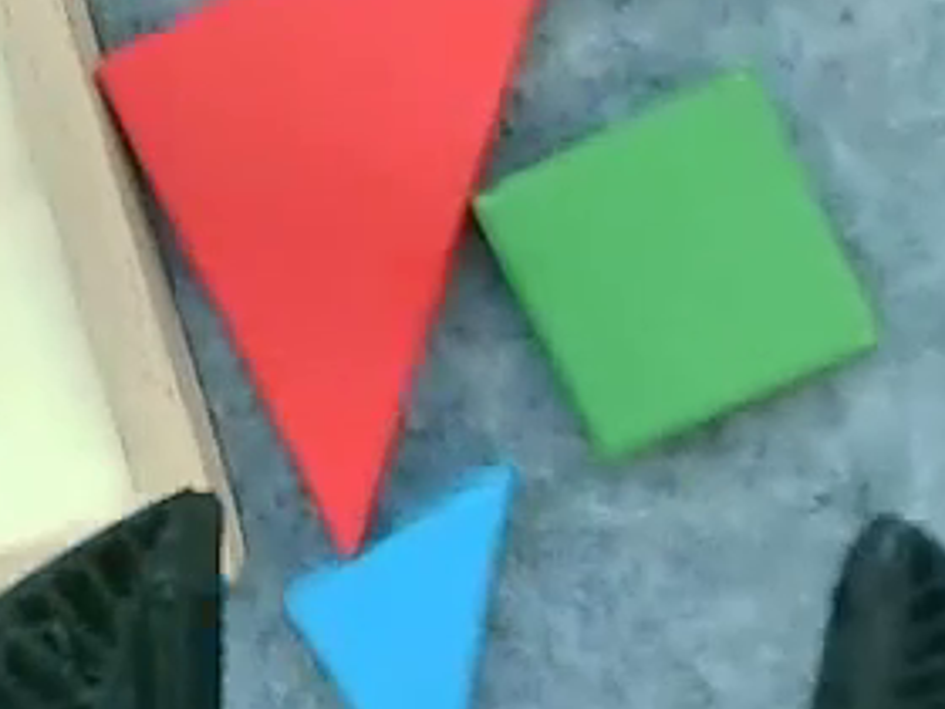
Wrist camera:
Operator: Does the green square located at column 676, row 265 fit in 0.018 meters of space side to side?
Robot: no
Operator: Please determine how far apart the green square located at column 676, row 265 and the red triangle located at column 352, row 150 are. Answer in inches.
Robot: 1.6 inches
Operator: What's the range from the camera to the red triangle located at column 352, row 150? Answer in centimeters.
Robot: 18.2 centimeters
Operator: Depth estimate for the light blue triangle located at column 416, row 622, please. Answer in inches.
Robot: 7.4 inches
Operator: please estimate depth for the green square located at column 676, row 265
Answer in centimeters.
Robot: 17.6 centimeters
